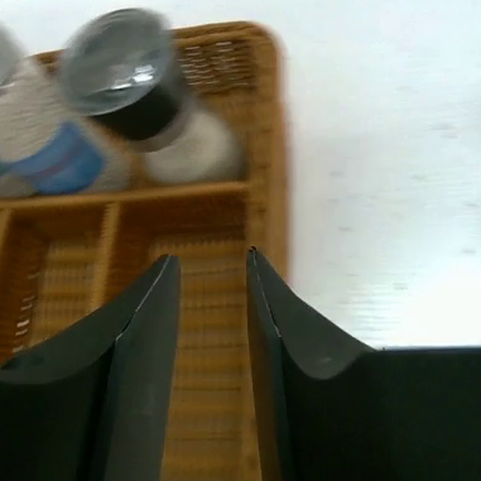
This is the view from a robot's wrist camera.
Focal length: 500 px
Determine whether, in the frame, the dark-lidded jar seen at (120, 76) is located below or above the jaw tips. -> above
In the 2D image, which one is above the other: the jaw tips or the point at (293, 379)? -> the jaw tips
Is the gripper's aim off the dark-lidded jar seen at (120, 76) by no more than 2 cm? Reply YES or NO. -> NO
